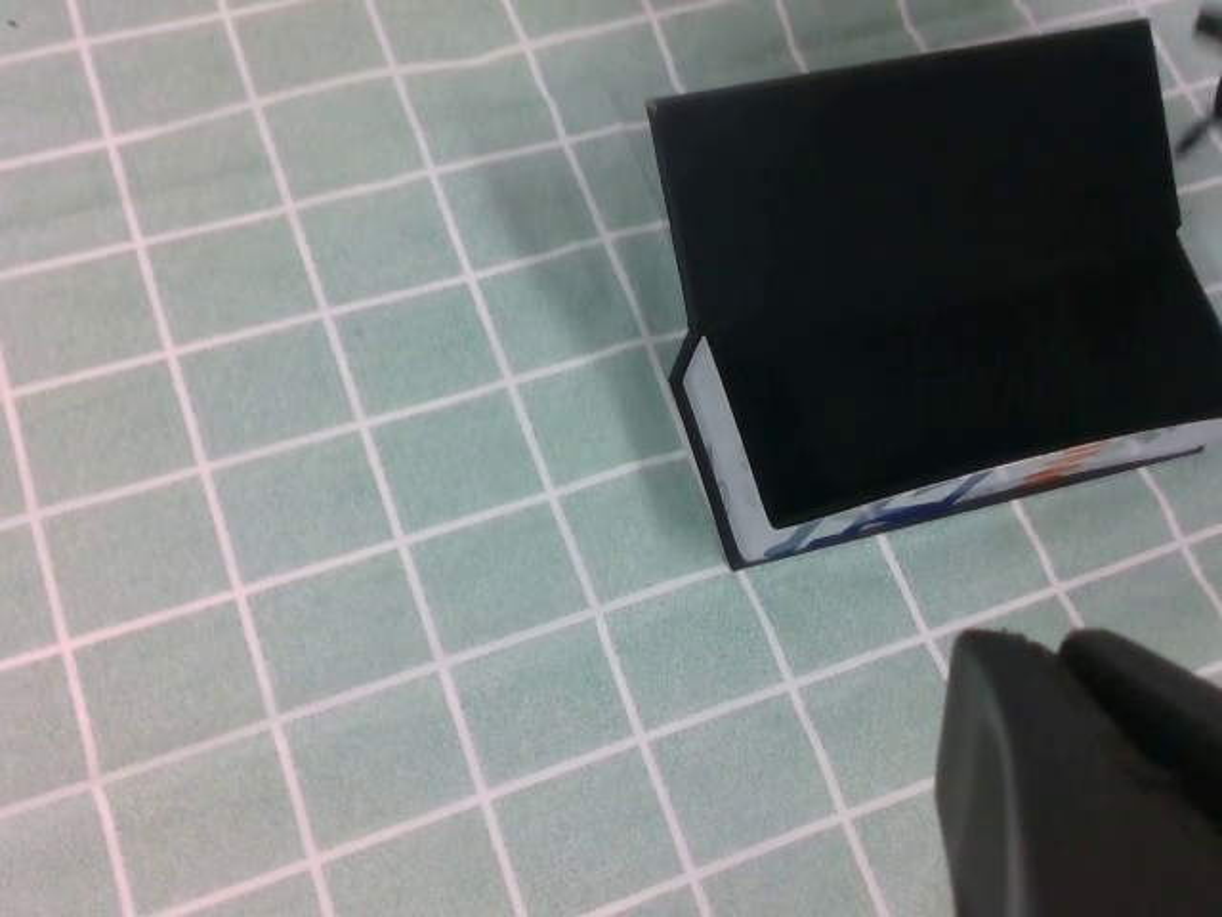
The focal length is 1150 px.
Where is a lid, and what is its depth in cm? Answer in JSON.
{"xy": [860, 191], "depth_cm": 34.8}
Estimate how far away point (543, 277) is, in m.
0.386
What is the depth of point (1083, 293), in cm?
35.6
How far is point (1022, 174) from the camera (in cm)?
35.8
